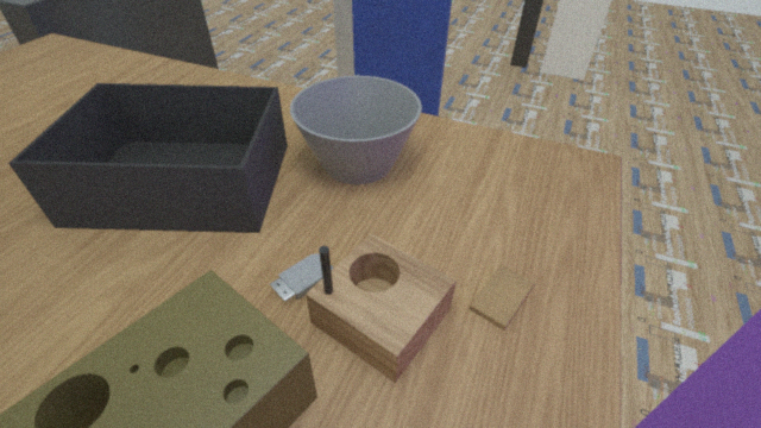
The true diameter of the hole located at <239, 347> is 1.7 cm.
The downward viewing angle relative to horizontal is 43 degrees.
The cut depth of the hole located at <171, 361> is 1.3 cm.
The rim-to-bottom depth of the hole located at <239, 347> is 1.0 cm.
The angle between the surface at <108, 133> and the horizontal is 90 degrees.
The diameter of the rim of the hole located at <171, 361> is 2.0 cm.
